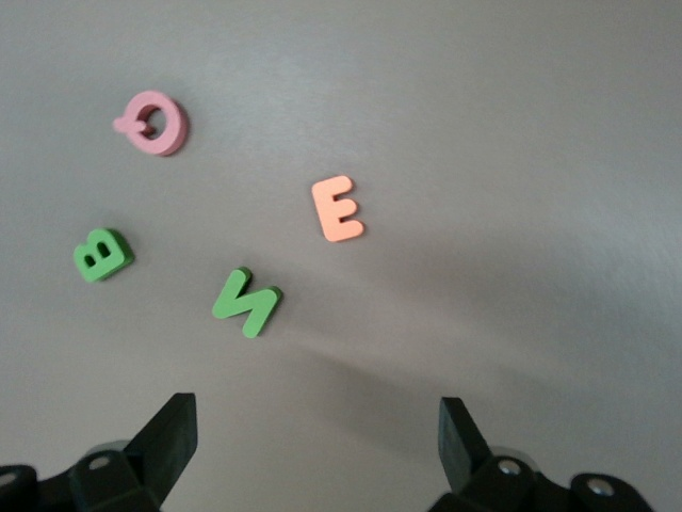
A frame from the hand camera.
(1) If I flick the pink letter located at column 133, row 125 sideways toward whichever left-or-right border of the image is closest, does it go left or right?
Solution: left
(2) If each half of the frame held a separate inventory, which half's inventory, left or right, would be missing the pink letter located at column 133, row 125?
Solution: right
